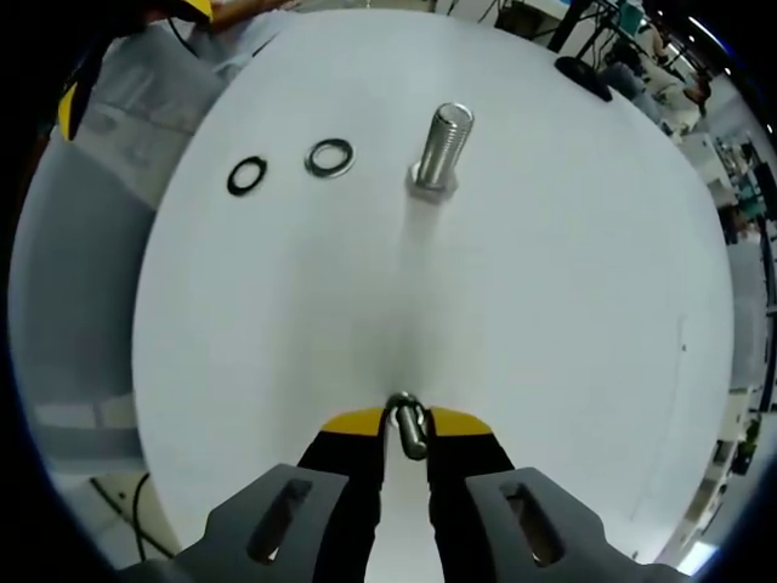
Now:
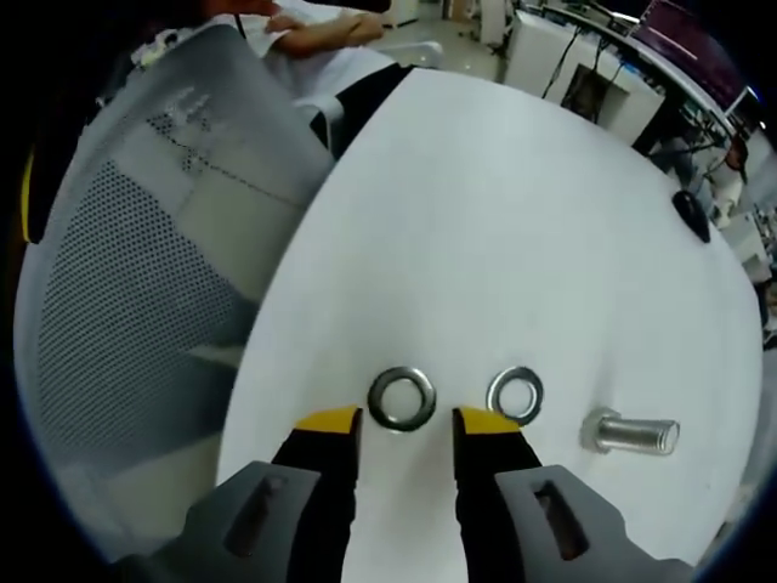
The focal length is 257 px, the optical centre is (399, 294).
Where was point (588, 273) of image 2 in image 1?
[409, 87]
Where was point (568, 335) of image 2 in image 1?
[383, 118]
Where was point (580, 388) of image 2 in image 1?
[401, 148]
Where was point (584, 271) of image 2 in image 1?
[405, 86]
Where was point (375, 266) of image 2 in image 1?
[244, 118]
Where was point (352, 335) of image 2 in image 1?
[226, 153]
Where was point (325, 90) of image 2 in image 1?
[244, 51]
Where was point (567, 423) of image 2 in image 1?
[391, 173]
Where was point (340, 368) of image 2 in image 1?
[216, 173]
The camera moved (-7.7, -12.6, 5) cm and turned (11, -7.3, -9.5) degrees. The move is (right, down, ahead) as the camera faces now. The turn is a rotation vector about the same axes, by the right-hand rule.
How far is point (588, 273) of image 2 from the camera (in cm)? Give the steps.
Same point in image 1: (409, 87)
Lens distortion: too large to triangulate
Estimated depth ≈ 14.9 cm
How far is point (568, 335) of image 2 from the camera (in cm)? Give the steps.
Same point in image 1: (383, 118)
Lens distortion: too large to triangulate
Estimated depth ≈ 13.6 cm
